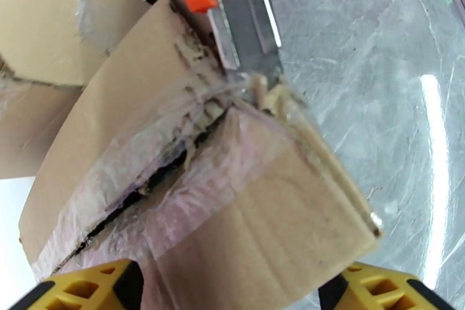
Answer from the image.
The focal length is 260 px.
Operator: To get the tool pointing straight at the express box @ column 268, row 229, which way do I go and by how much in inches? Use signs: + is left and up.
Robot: [-0.3, +1.3]
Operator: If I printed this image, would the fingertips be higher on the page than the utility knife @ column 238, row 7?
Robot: no
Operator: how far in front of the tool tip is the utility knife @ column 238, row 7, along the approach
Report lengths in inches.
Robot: 0.8
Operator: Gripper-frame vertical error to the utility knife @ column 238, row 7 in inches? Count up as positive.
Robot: +3.5
